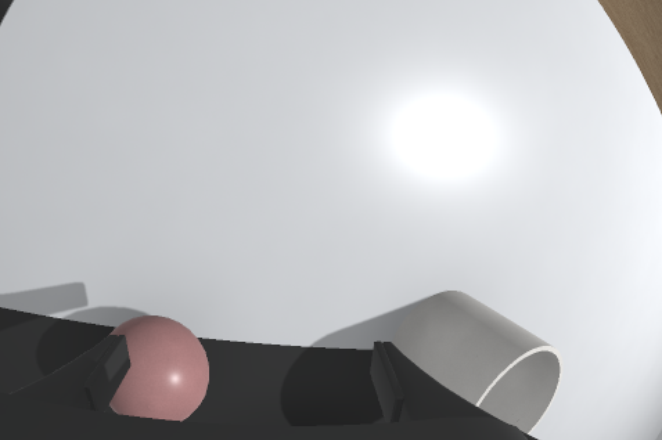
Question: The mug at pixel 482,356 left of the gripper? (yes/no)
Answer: no

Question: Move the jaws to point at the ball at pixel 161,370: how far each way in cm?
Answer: left by 4.1 / down by 3.2

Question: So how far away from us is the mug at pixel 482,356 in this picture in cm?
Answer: 18.6

